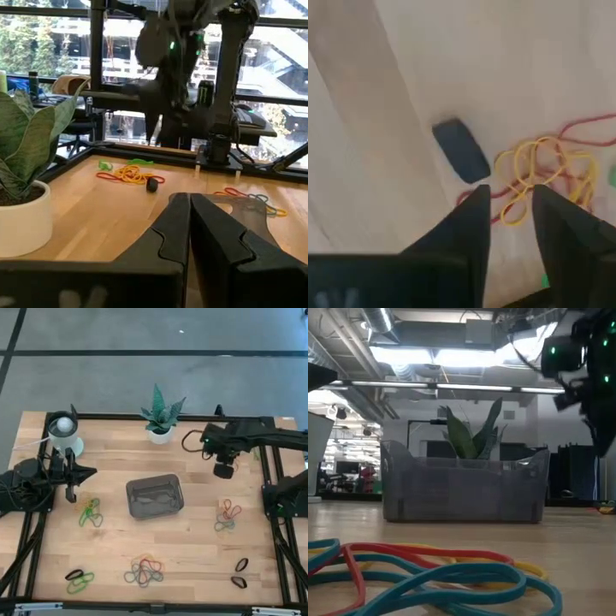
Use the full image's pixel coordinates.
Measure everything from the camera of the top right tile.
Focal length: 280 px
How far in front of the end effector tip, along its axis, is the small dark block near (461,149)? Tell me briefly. About 9.9 cm, forward only.
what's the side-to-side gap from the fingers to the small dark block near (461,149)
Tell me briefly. Looks like 2.4 cm left.
